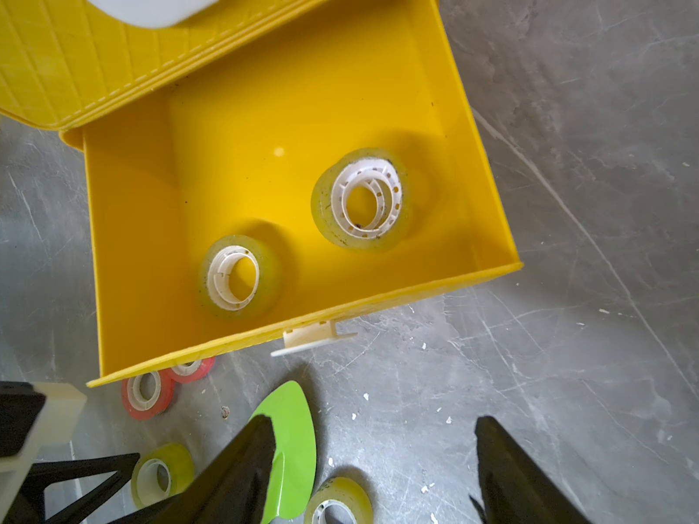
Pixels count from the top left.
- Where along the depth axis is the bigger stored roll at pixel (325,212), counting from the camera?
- Somewhere near 6.4 inches.
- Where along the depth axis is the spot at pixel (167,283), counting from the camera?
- That's 7.2 inches.
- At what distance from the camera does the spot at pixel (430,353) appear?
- Approximately 8.9 inches.
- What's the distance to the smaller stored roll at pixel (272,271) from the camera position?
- Depth: 7.0 inches.
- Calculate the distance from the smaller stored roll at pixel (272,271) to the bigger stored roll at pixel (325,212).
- My estimate is 1.9 inches.
